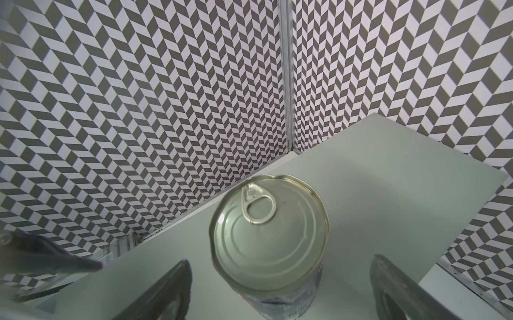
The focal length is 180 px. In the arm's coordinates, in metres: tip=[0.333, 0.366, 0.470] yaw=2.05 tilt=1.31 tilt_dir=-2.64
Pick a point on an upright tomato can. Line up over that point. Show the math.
Upright tomato can: pixel (269, 235)
Going straight down, the gripper lands at: (276, 276)
Gap right in the image ≈ -0.004 m
Gap up in the image ≈ 0.020 m
Image right, in the arm's axes = (cos(yaw), sin(yaw)) = (cos(2.05), sin(2.05)) = (-0.461, 0.887)
Image up, in the arm's axes = (-sin(yaw), cos(yaw)) = (-0.887, -0.461)
Move = gap right × image right + gap up × image up = -0.004 × (-0.461, 0.887) + 0.020 × (-0.887, -0.461) = (-0.016, -0.013) m
Goal = tip + move = (0.333, 0.366) + (-0.016, -0.013) = (0.317, 0.353) m
Length of the move = √((-0.016)² + (-0.013)²) = 0.021 m
Lined up before moving (within 0.02 m)? 0.021 ≥ 0.02, so no
